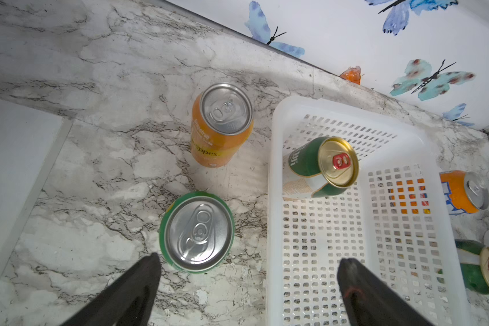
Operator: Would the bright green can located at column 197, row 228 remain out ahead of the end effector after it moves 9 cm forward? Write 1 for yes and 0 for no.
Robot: 0
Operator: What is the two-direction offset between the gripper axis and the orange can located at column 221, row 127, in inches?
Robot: left: 1.0 and up: 1.1
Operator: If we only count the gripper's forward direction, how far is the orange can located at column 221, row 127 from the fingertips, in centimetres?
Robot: 11.4
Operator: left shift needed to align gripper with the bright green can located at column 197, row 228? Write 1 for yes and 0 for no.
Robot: 1
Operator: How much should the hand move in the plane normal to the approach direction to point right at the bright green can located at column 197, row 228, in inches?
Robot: left: 1.7 and down: 1.3
